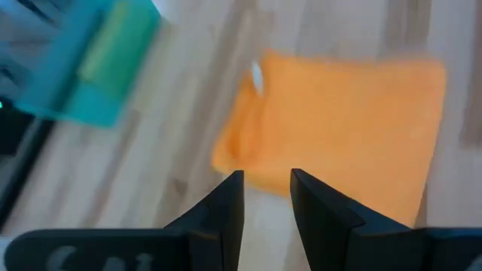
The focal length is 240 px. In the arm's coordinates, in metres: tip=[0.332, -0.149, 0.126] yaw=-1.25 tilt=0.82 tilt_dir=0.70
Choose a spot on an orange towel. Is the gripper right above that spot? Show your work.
Orange towel: pixel (340, 121)
Where the gripper would land: (309, 212)
Error right in the image ≈ 0.040 m
Error up in the image ≈ 0.087 m
Image right, in the arm's axes = (cos(yaw), sin(yaw)) = (cos(-1.25), sin(-1.25)) = (0.315, -0.949)
Image up, in the arm's axes = (-sin(yaw), cos(yaw)) = (0.949, 0.315)
Move = error right × image right + error up × image up = 0.040 × (0.315, -0.949) + 0.087 × (0.949, 0.315) = (0.095, -0.011) m
New position = tip + move = (0.332, -0.149) + (0.095, -0.011) = (0.427, -0.160) m
Distance to move = √(0.095² + (-0.011)²) = 0.096 m
Lined up (within 0.02 m)? 0.096 ≥ 0.02, so no
